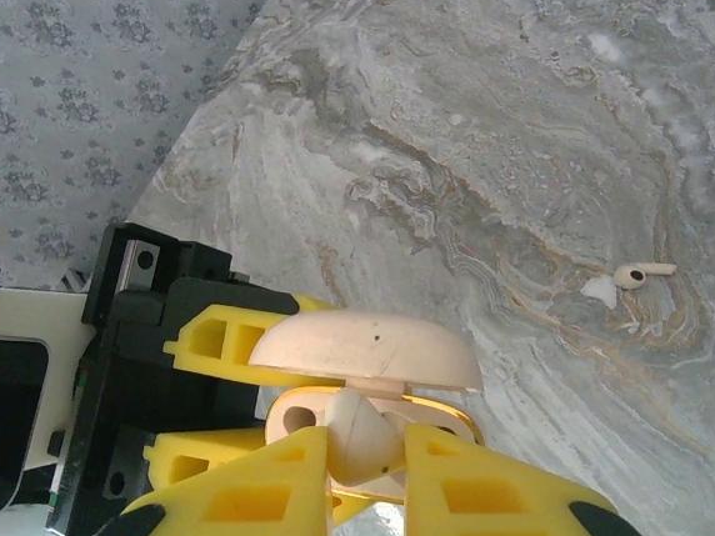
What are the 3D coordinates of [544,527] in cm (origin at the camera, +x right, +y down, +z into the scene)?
(2.2, 3.1, 5.8)

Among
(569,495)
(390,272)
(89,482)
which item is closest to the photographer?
(569,495)

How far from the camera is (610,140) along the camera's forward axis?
31.7 cm

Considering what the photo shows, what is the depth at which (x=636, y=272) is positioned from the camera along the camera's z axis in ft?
0.896

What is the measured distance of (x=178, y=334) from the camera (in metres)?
0.143

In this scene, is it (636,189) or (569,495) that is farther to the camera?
(636,189)

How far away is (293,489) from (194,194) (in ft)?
1.745

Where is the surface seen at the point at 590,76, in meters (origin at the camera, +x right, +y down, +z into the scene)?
(0.165, -0.135, 0.340)

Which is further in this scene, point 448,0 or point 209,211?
point 209,211

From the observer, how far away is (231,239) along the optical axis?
0.493 m

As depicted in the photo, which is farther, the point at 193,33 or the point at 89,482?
the point at 193,33

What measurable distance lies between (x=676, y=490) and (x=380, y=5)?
47.1cm

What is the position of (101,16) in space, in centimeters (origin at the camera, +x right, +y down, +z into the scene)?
(-29.2, -28.7, 55.4)

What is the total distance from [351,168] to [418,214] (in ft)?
0.292

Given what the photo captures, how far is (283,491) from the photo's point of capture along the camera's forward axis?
0.231 ft

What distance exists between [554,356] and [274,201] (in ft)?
0.974

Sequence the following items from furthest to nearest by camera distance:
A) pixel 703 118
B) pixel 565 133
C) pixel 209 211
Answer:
pixel 209 211 > pixel 565 133 > pixel 703 118

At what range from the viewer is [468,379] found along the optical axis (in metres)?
0.111

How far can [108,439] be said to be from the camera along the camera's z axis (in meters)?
0.147

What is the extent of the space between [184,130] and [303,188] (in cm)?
24.6

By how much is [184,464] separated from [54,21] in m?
0.585

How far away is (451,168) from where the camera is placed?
378 millimetres

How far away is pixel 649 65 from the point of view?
320 mm
